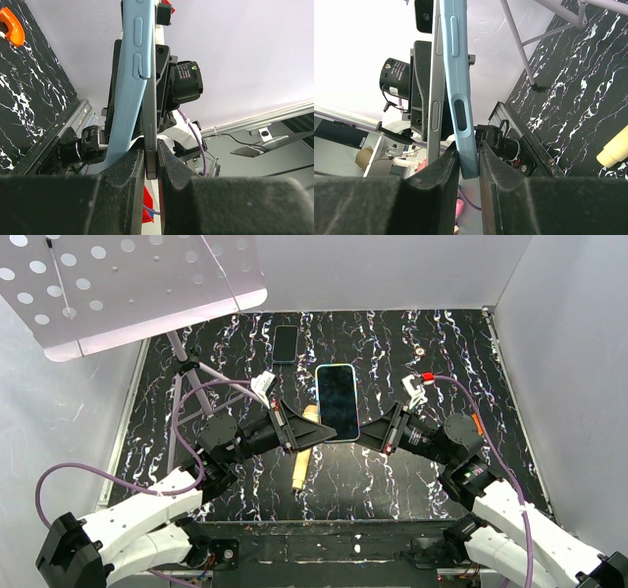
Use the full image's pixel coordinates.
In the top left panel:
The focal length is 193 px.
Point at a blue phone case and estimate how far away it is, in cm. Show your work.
Pixel: (128, 107)
Edge pixels: (116, 81), (145, 84)
Span in pixels = √((145 − 116)² + (84 − 81)²) = 29 px
Physical span ≈ 1.6 cm
Distance = focal length × physical span / span in pixels = 193 × 1.6 / 29 = 10.6 cm
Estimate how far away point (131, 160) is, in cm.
9.7
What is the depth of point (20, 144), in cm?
39.6
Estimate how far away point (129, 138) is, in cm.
11.1
